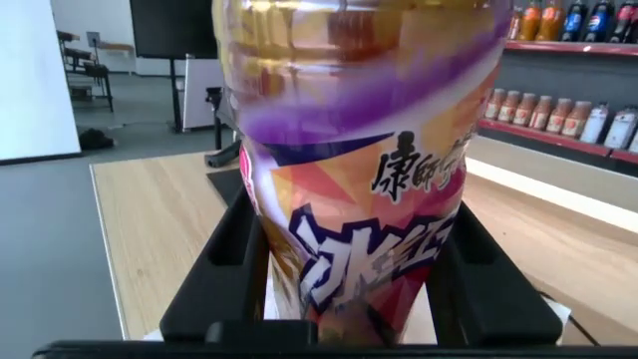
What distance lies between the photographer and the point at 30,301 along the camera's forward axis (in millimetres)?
1504

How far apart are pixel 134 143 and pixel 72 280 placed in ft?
6.678

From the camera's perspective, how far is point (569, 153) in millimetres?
1666

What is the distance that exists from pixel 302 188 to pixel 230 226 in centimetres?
3.4

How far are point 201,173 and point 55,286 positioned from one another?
146.2 centimetres

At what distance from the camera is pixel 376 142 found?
0.201 feet

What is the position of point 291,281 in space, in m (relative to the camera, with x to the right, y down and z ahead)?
(-0.007, 0.028, 0.091)

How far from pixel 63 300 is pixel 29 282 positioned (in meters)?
0.252

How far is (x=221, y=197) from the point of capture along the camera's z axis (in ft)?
2.032

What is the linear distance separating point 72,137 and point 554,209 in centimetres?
345.7

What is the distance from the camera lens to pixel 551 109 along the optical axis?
1.616m

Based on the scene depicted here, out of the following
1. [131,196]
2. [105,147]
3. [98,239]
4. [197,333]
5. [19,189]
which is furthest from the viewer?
[105,147]

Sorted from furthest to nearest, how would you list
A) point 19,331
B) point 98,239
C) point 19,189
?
point 19,189, point 98,239, point 19,331

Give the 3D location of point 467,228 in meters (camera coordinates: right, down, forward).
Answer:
(0.041, 0.013, 0.090)

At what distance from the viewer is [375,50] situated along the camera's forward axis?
0.170ft

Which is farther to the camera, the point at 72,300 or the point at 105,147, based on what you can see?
the point at 105,147

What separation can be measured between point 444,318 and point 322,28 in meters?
0.075

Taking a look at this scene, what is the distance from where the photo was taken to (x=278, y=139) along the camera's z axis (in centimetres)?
6.5

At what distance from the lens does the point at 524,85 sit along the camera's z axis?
5.948ft

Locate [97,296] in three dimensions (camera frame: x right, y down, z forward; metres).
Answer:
(-1.062, 0.553, 1.560)

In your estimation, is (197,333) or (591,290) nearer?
(197,333)

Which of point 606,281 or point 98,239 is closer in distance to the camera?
point 606,281

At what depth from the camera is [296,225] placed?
0.076 m
